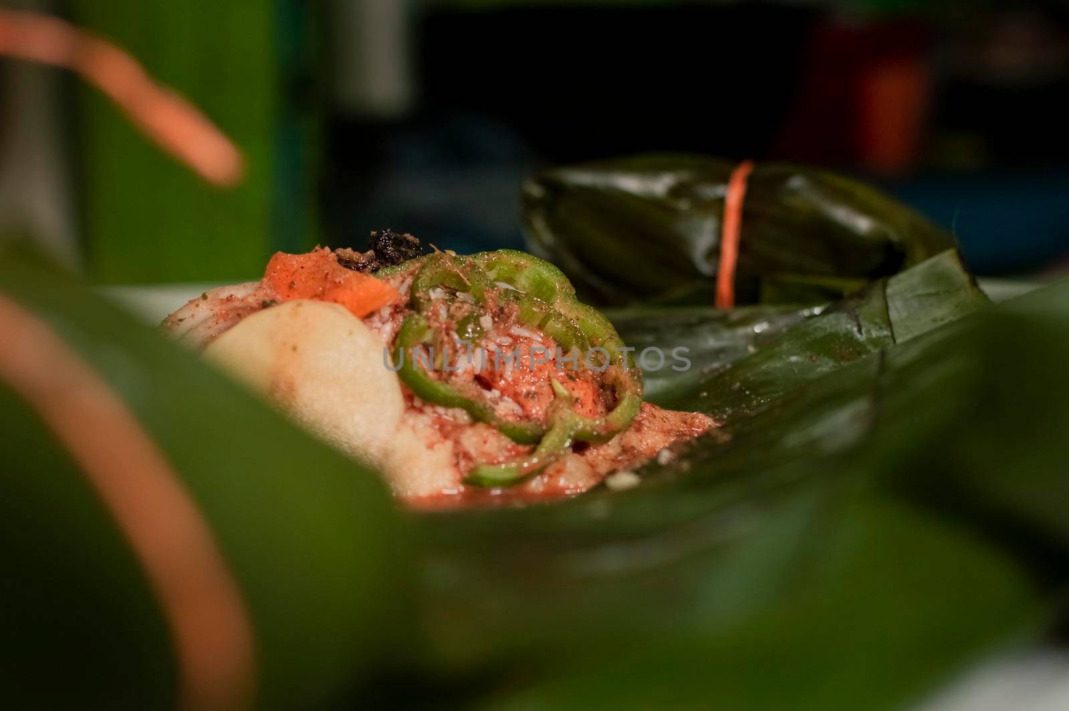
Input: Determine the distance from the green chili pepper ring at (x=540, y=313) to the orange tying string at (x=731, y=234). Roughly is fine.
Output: 18 centimetres.
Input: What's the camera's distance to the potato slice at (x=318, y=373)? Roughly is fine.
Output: 31 centimetres.
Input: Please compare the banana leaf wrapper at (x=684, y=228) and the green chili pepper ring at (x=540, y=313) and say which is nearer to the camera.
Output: The green chili pepper ring.
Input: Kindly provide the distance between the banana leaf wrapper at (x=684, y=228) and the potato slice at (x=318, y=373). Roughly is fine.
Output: 22 centimetres.
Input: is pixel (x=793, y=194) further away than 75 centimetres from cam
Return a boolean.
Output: False
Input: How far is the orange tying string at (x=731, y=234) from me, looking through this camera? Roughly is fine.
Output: 50 centimetres.
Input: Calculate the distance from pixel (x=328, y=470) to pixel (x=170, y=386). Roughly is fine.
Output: 3 centimetres.
